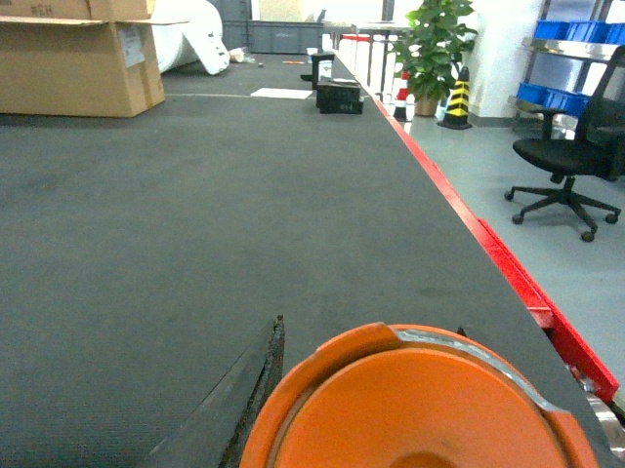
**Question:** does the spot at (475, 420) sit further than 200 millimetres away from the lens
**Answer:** no

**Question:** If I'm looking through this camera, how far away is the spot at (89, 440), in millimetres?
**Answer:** roughly 309 millimetres

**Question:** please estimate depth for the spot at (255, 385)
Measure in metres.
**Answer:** roughly 0.072 metres

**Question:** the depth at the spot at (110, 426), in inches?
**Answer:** roughly 12.5 inches

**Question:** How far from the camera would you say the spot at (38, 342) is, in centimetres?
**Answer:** roughly 38.9 centimetres

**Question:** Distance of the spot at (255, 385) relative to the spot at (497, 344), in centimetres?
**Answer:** roughly 40.0 centimetres

